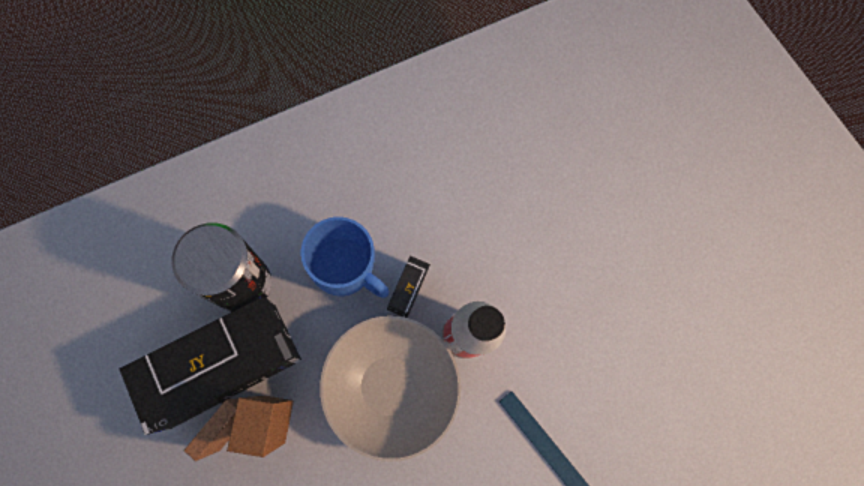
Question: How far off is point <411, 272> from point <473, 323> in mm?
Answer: roughly 112 millimeters

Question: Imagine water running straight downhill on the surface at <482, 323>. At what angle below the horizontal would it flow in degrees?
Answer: roughly 0°

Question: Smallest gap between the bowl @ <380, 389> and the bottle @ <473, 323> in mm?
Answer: roughly 5 millimeters

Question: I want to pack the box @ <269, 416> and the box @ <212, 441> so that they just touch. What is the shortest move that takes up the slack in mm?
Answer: roughly 6 millimeters

